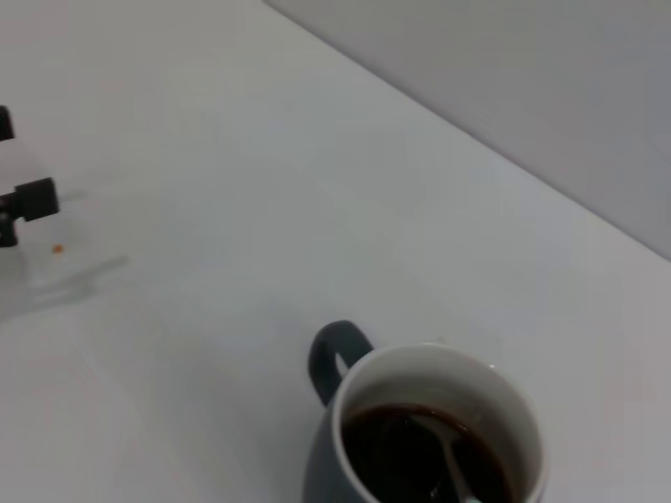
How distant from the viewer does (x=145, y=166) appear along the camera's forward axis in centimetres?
43.1

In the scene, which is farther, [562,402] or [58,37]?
[58,37]

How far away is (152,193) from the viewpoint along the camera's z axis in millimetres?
415

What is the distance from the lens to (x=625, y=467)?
0.325 metres

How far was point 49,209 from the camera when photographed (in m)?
0.309

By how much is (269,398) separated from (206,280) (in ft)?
0.283

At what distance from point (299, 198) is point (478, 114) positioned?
0.505 ft

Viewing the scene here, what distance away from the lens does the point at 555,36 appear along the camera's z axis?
1.290 feet

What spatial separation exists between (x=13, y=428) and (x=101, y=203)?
15.4cm

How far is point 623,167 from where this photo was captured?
1.368 feet

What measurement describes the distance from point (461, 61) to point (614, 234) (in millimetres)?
162

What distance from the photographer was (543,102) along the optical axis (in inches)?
16.84

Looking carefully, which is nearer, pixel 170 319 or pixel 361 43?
pixel 170 319

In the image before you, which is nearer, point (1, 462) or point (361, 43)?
point (1, 462)

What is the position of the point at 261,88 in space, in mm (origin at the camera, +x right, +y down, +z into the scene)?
(-65, -132, 513)

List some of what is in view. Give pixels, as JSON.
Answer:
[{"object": "liquid", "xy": [453, 465]}]

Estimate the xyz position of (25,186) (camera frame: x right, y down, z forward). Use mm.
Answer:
(-150, -32, 303)

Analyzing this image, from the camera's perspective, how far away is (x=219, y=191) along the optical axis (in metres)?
0.423
